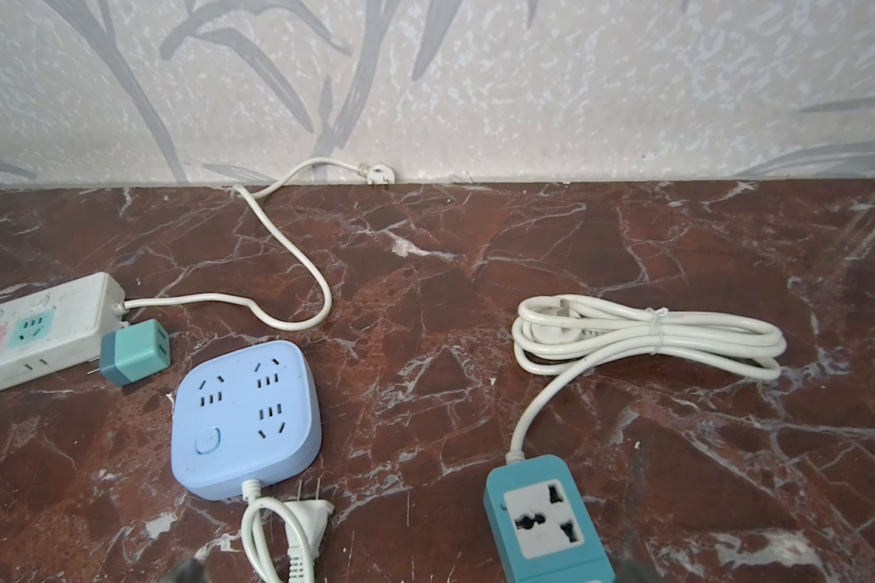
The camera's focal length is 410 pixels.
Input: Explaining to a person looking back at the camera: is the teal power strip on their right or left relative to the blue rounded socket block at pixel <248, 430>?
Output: Left.
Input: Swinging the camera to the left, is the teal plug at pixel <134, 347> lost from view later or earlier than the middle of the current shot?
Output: Later.
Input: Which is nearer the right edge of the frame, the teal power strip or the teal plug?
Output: The teal power strip.
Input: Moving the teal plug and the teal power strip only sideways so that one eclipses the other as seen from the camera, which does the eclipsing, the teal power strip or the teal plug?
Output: The teal power strip.
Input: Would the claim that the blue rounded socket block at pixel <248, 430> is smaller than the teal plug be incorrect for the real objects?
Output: Yes.
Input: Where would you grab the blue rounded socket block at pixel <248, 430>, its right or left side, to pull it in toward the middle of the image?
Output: Right.
